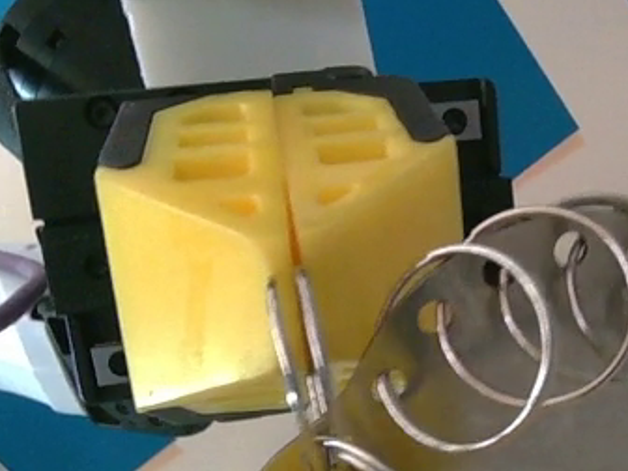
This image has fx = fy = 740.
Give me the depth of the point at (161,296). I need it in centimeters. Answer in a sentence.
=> The estimated depth of the point at (161,296) from the camera is 9.6 cm.
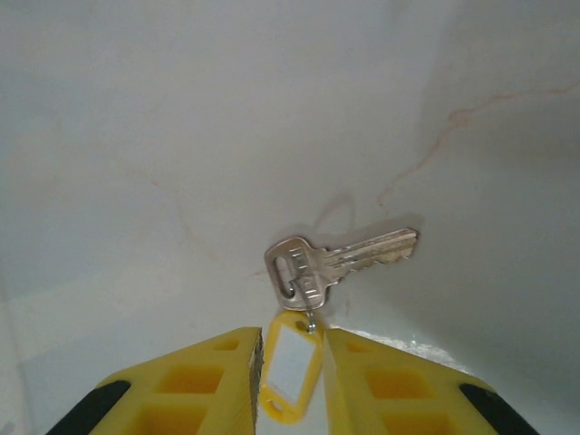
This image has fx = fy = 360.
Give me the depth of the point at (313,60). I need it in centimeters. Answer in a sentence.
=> The estimated depth of the point at (313,60) from the camera is 10.7 cm.
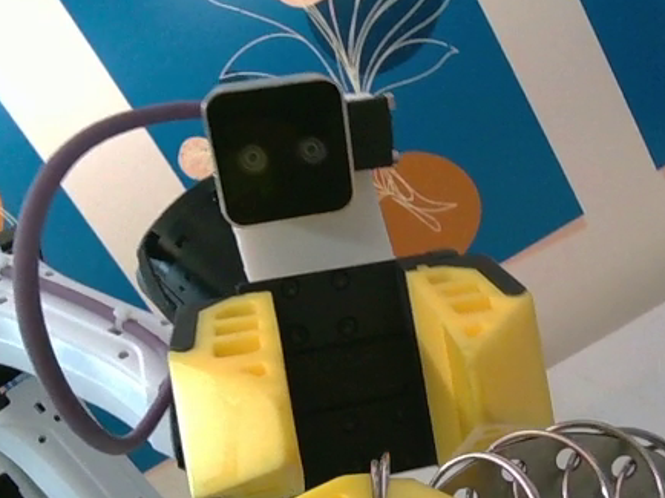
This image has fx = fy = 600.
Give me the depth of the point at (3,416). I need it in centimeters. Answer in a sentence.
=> The estimated depth of the point at (3,416) from the camera is 42.6 cm.
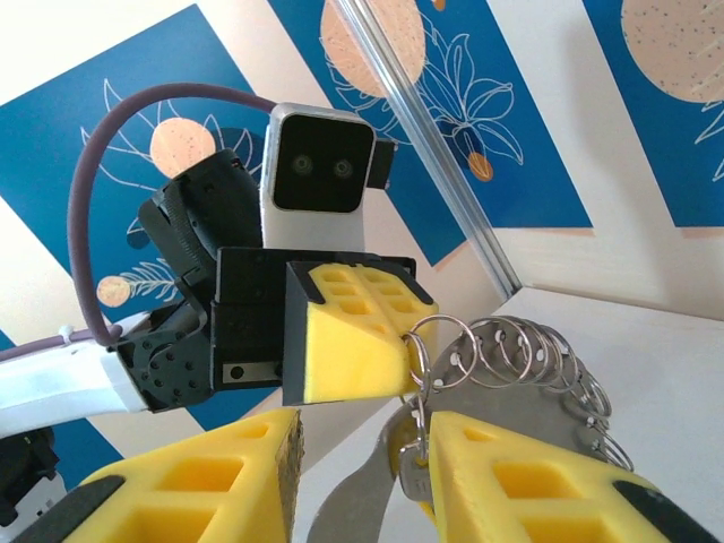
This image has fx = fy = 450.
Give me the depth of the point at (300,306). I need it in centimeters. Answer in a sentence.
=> The estimated depth of the point at (300,306) from the camera is 15.8 cm.
